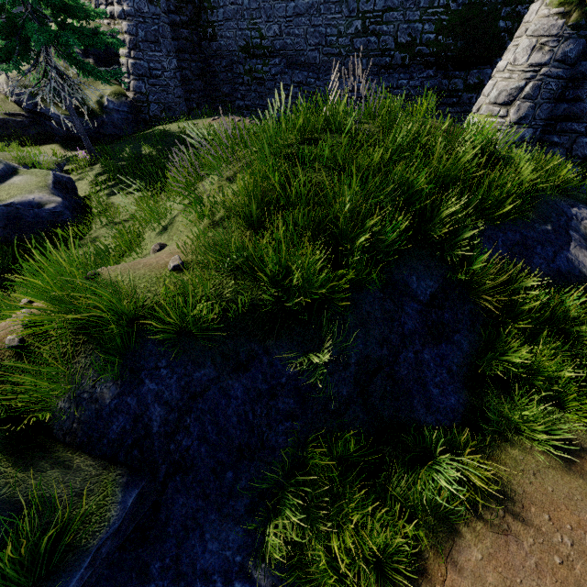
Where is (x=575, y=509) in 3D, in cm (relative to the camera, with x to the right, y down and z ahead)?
(366, 280, 381)

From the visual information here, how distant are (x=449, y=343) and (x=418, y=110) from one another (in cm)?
590

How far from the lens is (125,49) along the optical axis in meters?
16.6

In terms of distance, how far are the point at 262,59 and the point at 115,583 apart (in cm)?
2307

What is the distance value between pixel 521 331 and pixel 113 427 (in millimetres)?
6255

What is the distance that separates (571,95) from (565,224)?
7.01 metres

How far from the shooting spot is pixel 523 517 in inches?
150

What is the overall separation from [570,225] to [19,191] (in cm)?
1420

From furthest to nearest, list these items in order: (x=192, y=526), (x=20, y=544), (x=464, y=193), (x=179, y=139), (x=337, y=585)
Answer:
(x=179, y=139) → (x=464, y=193) → (x=192, y=526) → (x=337, y=585) → (x=20, y=544)

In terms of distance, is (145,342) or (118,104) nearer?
(145,342)

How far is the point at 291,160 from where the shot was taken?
5453mm

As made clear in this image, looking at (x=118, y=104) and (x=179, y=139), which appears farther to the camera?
(x=118, y=104)

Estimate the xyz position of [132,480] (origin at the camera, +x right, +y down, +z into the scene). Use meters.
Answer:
(-1.96, 2.28, 3.58)

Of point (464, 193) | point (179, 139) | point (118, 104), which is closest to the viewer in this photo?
point (464, 193)

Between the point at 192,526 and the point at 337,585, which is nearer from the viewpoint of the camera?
the point at 337,585

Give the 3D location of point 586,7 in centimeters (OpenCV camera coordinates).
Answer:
(868, -846, 870)

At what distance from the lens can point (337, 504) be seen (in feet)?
12.8

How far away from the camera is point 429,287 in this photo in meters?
5.09

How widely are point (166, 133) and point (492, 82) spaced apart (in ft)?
48.3

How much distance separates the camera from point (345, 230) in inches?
181

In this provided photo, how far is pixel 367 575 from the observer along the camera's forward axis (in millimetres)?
3502

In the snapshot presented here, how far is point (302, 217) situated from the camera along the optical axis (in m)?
4.61

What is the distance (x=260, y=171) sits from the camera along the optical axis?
16.4ft
